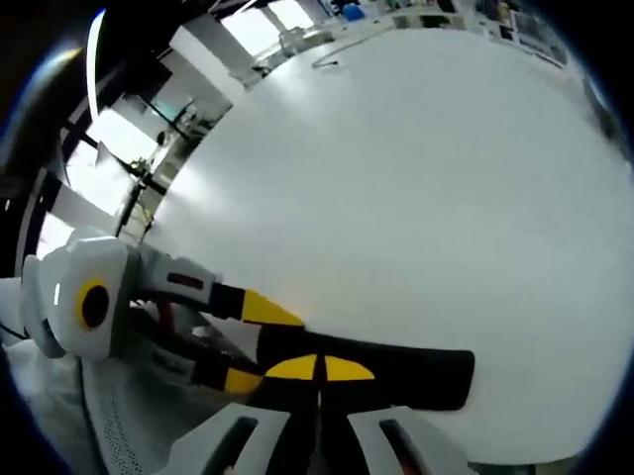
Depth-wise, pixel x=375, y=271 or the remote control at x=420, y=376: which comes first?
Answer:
remote control at x=420, y=376
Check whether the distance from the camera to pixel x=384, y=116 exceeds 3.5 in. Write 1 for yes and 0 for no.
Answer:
1
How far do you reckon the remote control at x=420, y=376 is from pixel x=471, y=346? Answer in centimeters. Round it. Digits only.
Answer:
4
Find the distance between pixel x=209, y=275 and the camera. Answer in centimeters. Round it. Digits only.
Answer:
12
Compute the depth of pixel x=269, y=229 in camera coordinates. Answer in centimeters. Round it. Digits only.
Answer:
21
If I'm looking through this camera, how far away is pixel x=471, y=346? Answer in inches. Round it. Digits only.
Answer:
4
